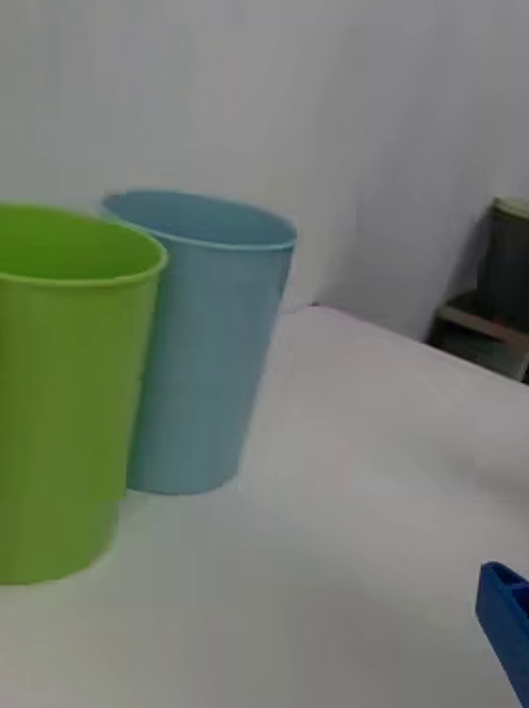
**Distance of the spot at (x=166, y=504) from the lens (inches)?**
24 inches.

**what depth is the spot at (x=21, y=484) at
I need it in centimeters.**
45 centimeters.

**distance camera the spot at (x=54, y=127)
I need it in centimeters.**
60 centimeters.

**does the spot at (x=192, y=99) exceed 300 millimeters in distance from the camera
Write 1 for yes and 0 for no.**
1

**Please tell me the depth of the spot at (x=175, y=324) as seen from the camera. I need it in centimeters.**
54 centimeters.

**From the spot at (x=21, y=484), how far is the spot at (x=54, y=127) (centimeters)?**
31 centimeters.

